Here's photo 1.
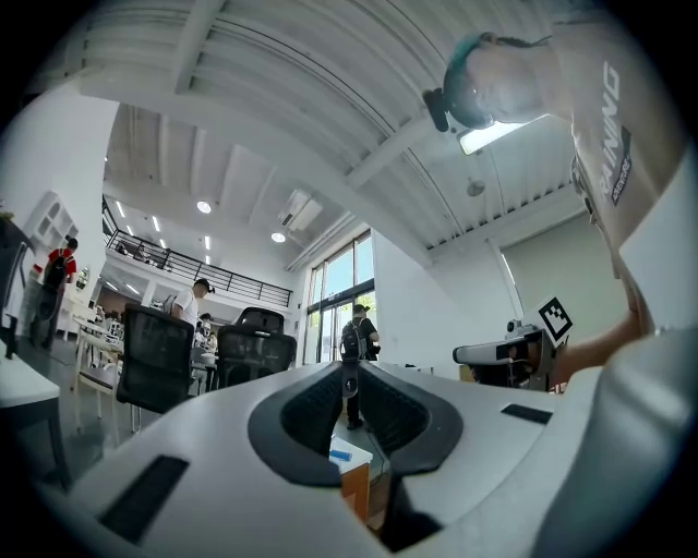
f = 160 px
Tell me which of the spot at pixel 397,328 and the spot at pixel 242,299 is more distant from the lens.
I think the spot at pixel 242,299.
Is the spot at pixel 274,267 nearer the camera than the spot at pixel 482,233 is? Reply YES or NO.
NO
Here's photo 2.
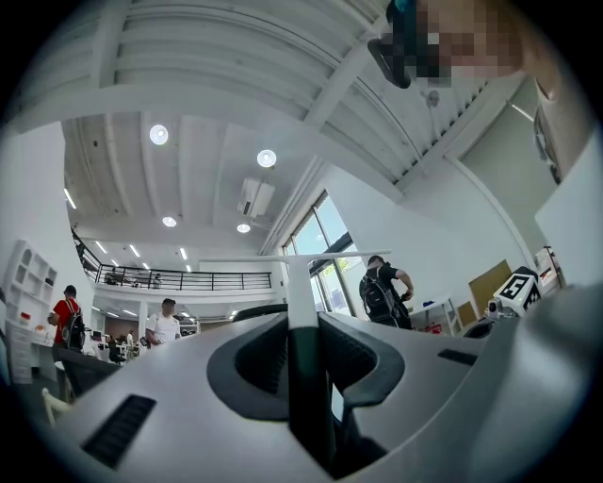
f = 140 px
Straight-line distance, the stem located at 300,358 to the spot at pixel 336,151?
Looks like 1.56 metres.
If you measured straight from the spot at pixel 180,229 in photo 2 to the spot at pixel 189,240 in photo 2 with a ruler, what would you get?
About 0.64 metres apart.
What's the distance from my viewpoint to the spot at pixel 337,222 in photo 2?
Its depth is about 3.83 metres.
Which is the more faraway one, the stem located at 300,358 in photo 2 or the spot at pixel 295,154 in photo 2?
The spot at pixel 295,154 in photo 2 lies farther out.
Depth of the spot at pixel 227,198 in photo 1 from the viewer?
It's 4.92 metres away.
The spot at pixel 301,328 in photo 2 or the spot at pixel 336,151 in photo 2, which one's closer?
Should be the spot at pixel 301,328 in photo 2.
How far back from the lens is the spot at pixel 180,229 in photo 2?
Roughly 5.04 metres.
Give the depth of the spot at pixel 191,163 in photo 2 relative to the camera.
Close to 3.61 metres.
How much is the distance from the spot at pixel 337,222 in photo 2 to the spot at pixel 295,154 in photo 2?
About 2.52 metres apart.
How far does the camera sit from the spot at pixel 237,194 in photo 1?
It's 4.87 metres away.
